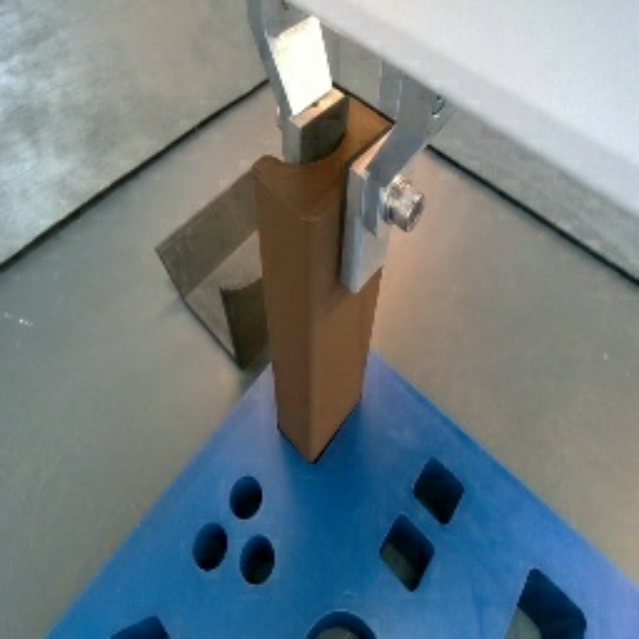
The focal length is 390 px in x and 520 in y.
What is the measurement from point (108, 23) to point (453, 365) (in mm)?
408

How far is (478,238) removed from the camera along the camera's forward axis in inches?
14.84

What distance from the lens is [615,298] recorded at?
342 millimetres

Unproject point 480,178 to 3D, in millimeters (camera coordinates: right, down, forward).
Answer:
(179, -114, 412)

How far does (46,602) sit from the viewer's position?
24.5 centimetres

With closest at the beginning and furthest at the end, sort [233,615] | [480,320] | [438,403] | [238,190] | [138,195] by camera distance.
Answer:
1. [233,615]
2. [438,403]
3. [480,320]
4. [238,190]
5. [138,195]

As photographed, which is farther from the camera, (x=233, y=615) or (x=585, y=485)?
(x=585, y=485)

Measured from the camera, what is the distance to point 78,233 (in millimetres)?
393

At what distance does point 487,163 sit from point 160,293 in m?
0.342

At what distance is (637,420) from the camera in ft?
0.954

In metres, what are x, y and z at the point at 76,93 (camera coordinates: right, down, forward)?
(-0.233, -0.170, 0.382)

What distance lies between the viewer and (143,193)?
418 millimetres

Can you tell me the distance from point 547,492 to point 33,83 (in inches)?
19.66

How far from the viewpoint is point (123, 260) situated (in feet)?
1.227

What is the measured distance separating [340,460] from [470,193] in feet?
0.922

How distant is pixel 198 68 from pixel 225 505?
0.390m

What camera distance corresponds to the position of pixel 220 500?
0.725 feet

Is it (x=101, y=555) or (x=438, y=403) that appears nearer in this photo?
(x=101, y=555)

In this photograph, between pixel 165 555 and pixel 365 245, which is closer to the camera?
pixel 365 245

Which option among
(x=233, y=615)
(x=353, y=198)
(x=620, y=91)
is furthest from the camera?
(x=233, y=615)

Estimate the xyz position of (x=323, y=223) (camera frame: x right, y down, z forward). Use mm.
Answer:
(3, -23, 122)

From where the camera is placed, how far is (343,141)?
0.133m

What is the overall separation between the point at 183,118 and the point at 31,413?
0.288 metres
